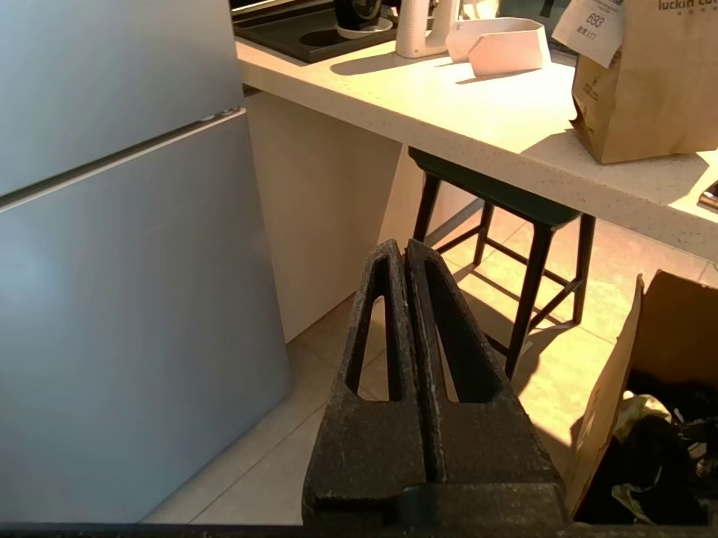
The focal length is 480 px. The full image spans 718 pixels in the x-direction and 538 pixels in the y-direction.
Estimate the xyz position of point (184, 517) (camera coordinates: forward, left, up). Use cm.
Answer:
(102.9, 37.8, -53.6)

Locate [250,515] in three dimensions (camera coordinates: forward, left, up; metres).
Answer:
(1.027, 0.234, -0.531)

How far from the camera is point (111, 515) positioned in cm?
92.7

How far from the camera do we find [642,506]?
0.912 meters

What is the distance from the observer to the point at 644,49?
44.3cm

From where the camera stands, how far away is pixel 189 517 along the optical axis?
3.375 feet

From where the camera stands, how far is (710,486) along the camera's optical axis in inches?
36.29

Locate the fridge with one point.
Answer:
(69,299)

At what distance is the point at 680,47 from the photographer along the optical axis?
17.34 inches

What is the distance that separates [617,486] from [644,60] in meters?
0.802

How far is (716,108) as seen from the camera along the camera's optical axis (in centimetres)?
47.2

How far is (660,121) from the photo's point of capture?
1.571 feet
